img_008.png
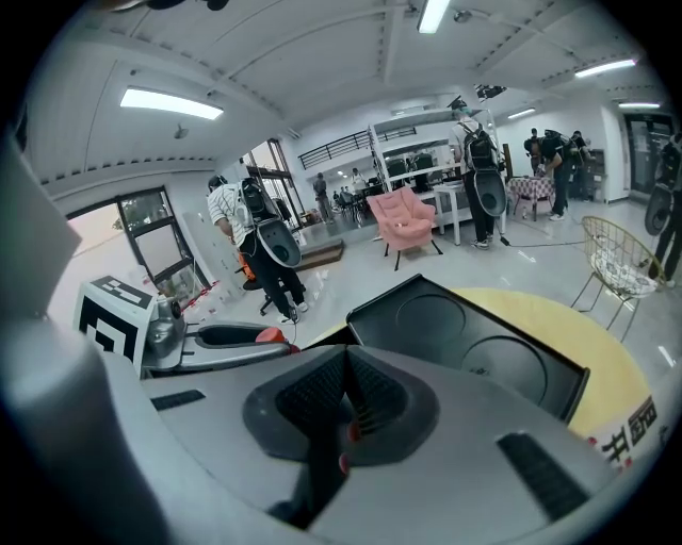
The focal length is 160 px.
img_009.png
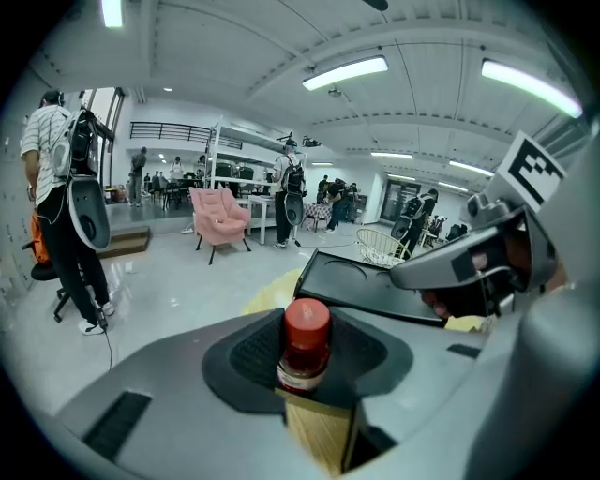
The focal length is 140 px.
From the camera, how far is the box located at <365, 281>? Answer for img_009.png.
0.23 m
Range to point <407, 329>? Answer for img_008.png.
0.17 m
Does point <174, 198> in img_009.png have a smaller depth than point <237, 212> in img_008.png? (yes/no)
No
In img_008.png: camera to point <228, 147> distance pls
2.51 m
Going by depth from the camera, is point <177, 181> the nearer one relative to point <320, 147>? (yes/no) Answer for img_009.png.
Yes
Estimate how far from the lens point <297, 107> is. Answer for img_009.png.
2.51 m
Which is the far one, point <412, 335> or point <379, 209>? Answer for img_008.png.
Point <379, 209>
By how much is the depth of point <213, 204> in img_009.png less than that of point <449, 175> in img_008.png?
1.60 m
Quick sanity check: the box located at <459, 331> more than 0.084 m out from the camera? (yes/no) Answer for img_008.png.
Yes
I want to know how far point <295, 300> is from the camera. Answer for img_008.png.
1.69 m
